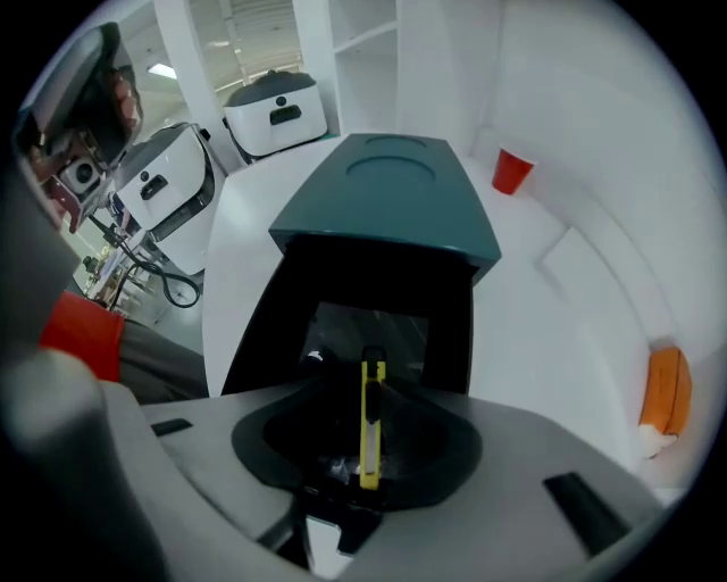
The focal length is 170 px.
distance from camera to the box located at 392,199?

0.121 metres

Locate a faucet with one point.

no faucet in this image

